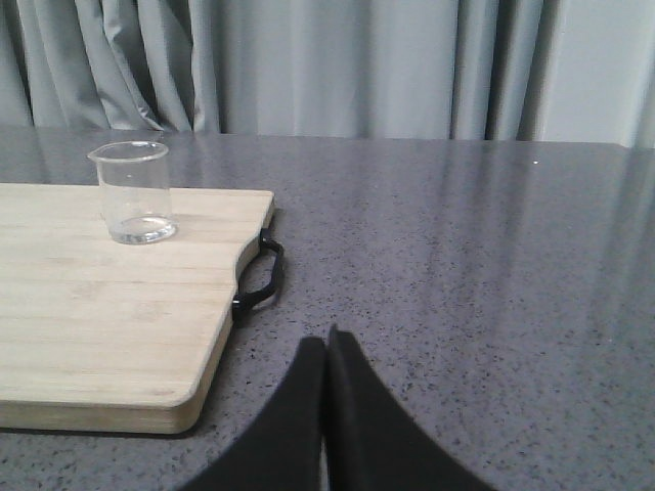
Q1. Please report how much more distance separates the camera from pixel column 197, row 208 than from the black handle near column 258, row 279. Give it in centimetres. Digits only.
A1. 7.6

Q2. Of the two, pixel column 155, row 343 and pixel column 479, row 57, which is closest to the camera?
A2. pixel column 155, row 343

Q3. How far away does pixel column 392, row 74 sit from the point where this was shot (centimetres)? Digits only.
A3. 73.1

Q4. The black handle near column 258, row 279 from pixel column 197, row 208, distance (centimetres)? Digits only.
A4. 11.1

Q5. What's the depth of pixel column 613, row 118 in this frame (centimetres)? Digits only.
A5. 72.2

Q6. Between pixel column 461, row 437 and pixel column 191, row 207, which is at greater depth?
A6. pixel column 191, row 207

